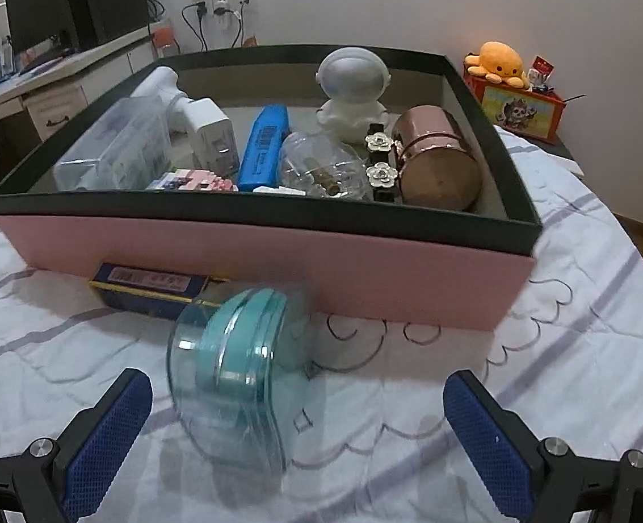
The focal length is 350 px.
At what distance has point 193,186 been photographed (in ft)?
0.564

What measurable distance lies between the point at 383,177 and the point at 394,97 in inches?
6.21

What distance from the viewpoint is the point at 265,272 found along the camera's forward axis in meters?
0.137

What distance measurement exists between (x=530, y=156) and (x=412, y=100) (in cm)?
11.5

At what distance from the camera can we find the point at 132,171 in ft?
0.547

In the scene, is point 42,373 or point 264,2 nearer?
point 42,373

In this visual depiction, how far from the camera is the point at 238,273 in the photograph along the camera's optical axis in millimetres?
140

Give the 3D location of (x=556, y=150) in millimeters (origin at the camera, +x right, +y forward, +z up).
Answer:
(768, 910, 363)

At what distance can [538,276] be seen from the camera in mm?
161

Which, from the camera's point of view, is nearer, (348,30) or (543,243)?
(543,243)

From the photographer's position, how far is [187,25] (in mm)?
1048

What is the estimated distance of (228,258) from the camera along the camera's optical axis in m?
0.135

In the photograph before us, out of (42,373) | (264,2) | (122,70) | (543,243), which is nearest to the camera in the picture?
(42,373)

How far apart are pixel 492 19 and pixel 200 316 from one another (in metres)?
1.301

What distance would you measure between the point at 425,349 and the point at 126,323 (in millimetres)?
136

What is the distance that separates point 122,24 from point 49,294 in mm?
1217

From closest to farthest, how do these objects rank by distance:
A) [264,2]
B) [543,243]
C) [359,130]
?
[543,243], [359,130], [264,2]

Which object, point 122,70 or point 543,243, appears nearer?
point 543,243

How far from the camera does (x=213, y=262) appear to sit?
0.138 m

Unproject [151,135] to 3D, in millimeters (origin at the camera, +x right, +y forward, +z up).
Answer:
(-96, 175, 73)

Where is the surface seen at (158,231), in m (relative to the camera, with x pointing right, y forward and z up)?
(-0.066, 0.130, 0.012)

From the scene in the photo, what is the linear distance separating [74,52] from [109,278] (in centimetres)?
130.7

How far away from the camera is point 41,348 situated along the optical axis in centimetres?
13.3
